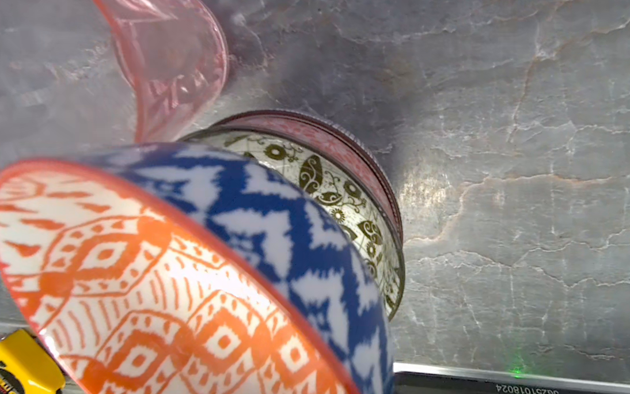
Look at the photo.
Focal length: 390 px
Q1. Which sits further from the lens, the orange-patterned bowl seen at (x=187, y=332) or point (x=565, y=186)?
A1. point (x=565, y=186)

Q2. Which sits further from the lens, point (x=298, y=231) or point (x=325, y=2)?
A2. point (x=325, y=2)

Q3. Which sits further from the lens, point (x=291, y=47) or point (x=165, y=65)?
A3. point (x=291, y=47)

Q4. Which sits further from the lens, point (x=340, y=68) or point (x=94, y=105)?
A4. point (x=94, y=105)

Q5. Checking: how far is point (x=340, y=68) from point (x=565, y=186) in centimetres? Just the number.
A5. 14.0

